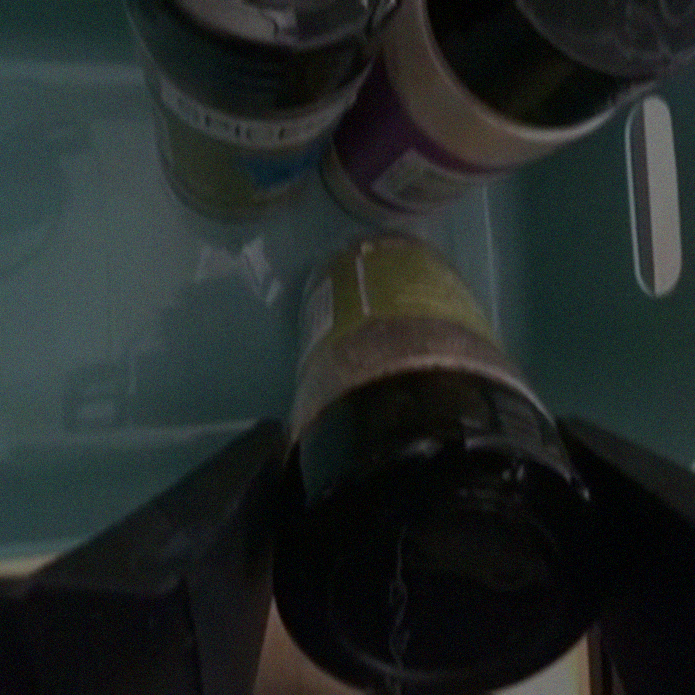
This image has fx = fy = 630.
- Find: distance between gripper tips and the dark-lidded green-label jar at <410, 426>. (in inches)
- 1.2 inches in a straight line.
